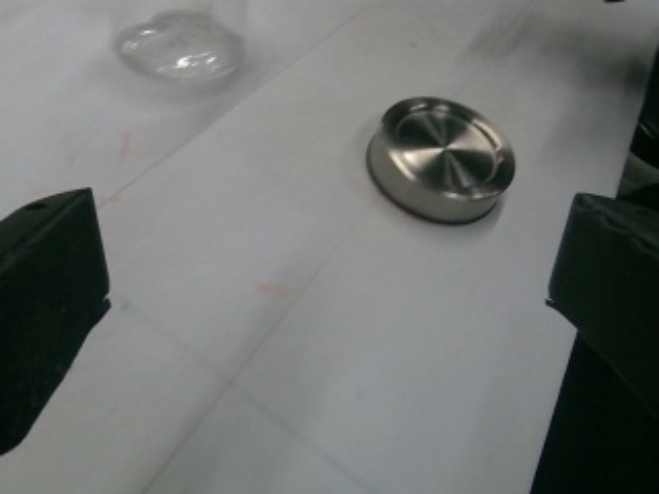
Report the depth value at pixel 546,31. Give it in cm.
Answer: The camera is 37.5cm from pixel 546,31.
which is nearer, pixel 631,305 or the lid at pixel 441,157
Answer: Pixel 631,305 is the nearer one.
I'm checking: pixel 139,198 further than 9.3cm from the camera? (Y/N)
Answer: Y
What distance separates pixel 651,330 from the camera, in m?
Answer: Close to 0.070m.
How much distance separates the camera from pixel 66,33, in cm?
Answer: Approximately 24.2cm.
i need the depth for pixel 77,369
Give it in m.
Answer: About 0.143m.
